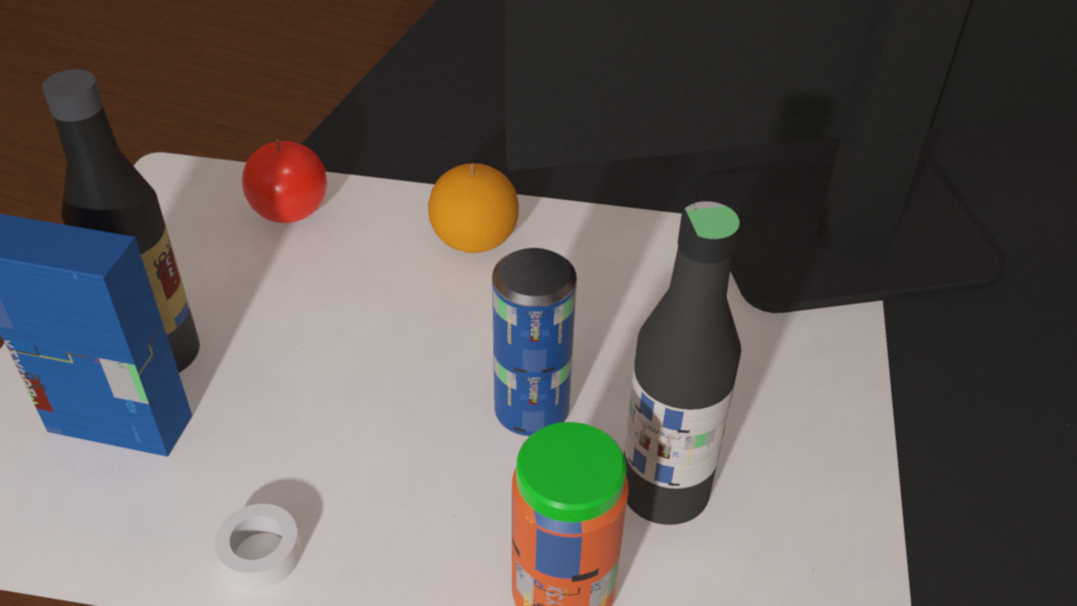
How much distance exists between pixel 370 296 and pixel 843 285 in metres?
0.37

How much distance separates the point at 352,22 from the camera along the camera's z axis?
2.34m

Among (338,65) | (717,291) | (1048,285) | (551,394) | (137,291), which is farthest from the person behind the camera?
(338,65)

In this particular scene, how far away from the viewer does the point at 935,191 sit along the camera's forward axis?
3.061ft

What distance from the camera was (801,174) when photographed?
94.8cm

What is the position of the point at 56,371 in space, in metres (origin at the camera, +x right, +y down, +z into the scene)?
(-0.308, 0.043, 0.684)

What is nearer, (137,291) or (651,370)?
(651,370)

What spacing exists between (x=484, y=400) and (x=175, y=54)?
1739mm

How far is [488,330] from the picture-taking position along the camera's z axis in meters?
0.82

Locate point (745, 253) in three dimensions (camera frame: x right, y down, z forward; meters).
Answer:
(0.168, -0.040, 0.870)

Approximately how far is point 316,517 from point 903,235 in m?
0.53

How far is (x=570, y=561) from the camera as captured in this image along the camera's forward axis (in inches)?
22.66

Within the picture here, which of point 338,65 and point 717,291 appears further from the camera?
point 338,65

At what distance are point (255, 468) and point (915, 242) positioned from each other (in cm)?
55.2

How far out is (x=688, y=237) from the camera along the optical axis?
549mm

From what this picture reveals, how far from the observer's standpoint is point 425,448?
2.407ft

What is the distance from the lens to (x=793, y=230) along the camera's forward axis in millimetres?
892
